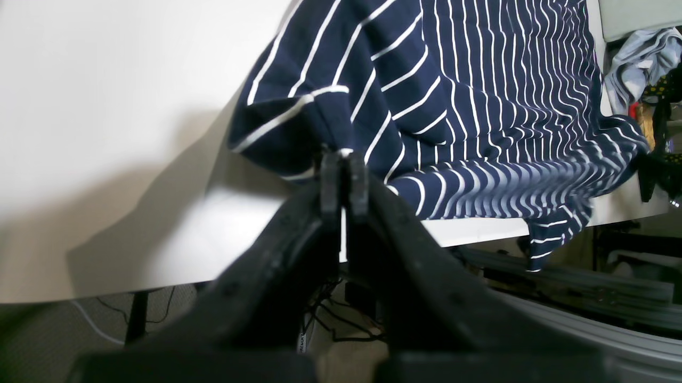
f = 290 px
Query: I need to know if point x=505, y=36 is closer than 80 cm to the camera.
1: Yes 2: No
Result: 1
Query: I need to know if point x=366, y=131 is closer than 20 cm to the camera.
1: No 2: Yes
Result: 1
Query: I need to know if point x=65, y=224 is closer than 28 cm to the camera.
1: No 2: Yes
Result: 2
Query: I need to know if point x=237, y=214 is closer than 40 cm to the camera.
1: No 2: Yes
Result: 2
Query: I need to know if point x=242, y=293 is closer than 10 cm to the camera.
1: Yes 2: No
Result: 1
Query: I need to know if point x=42, y=160 is closer than 27 cm to the camera.
1: No 2: Yes
Result: 2
Query: Tell me the distance from the camera to point x=18, y=146.
1: 7.9 cm 2: 14.7 cm
Result: 2
Query: Not the pixel distance, the real one: how far is point x=505, y=36 from point x=242, y=293?
1: 81.9 cm 2: 45.9 cm
Result: 2
